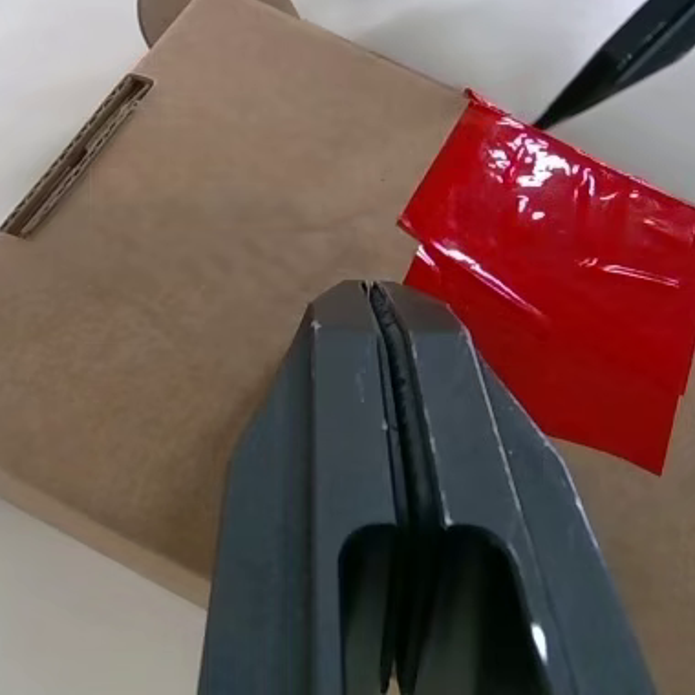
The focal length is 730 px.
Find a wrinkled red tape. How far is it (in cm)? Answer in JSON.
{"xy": [560, 293], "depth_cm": 11.6}
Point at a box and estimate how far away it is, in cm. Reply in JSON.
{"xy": [138, 311], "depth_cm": 10.3}
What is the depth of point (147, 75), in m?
0.127
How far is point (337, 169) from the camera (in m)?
0.121
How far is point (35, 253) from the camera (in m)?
0.106
